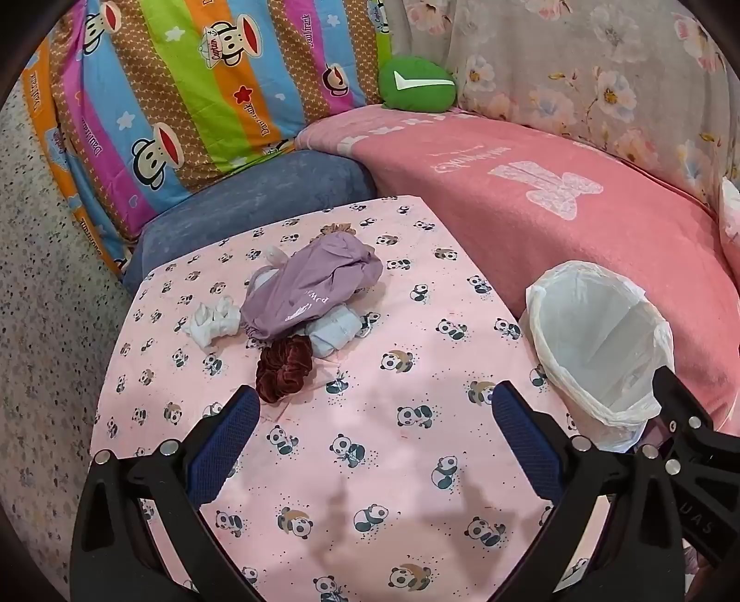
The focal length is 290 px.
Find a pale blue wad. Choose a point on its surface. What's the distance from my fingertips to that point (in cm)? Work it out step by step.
Where the fingertips would meet: at (376, 377), depth ≈ 13.1 cm
Pale blue wad: at (333, 334), depth ≈ 29.8 cm
Forward = object depth - fingertip depth = 29.8 - 13.1 = 16.7 cm
Right of the fingertips ≈ -4.5 cm
Down from the fingertips ≈ -0.3 cm
Distance = sqrt(forward^2 + right^2 + down^2) = sqrt(16.7^2 + (-4.5)^2 + (-0.3)^2) = 17.3 cm
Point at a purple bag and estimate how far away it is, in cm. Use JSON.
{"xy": [310, 282], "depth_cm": 32.5}
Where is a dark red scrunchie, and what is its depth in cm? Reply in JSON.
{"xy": [282, 370], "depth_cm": 27.7}
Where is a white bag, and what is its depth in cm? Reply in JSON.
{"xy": [596, 342], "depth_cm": 39.0}
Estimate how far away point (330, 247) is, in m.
0.329
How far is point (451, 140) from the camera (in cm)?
70.3
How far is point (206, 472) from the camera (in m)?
0.062
